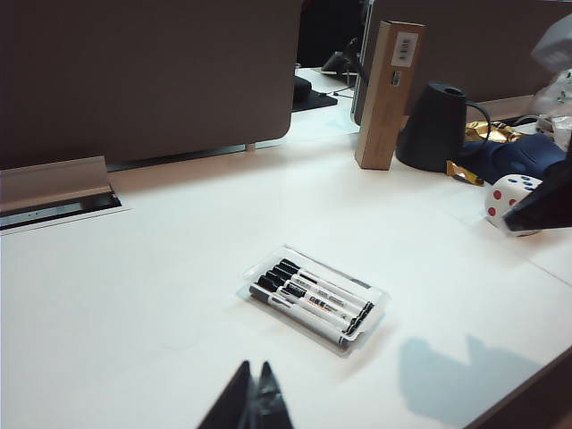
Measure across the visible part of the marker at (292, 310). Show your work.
True span ≈ 14.1 cm
Edges: (250, 287), (347, 341)
Span in the image = sqrt((347 - 250)^2 + (341 - 287)^2) = 111 px
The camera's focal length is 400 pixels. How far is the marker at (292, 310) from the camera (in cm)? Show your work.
Distance = focal length * true span / span in the image = 400 * 14.1 / 111 = 50.8 cm
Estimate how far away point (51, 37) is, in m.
0.612
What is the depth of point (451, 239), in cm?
69.3
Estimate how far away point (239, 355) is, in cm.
45.0
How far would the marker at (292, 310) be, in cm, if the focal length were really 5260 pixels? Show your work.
Distance = focal length * true span / span in the image = 5260 * 14.1 / 111 = 668.2 cm
